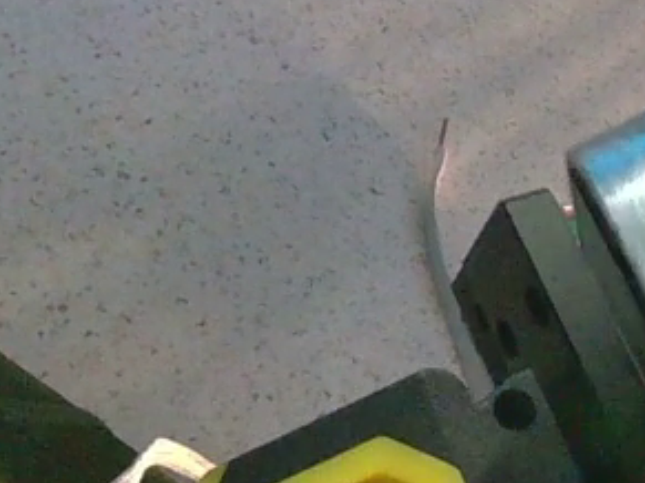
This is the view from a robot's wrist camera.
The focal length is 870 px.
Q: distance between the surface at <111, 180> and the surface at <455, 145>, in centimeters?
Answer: About 17.8 cm, straight-line.
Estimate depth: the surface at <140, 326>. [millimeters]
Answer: About 294 mm from the camera.
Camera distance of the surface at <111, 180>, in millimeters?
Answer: Around 315 mm.
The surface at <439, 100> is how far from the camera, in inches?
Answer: Looks like 16.9 in.
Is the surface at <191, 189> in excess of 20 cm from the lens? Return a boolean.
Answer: True
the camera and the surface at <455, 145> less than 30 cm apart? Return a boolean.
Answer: False
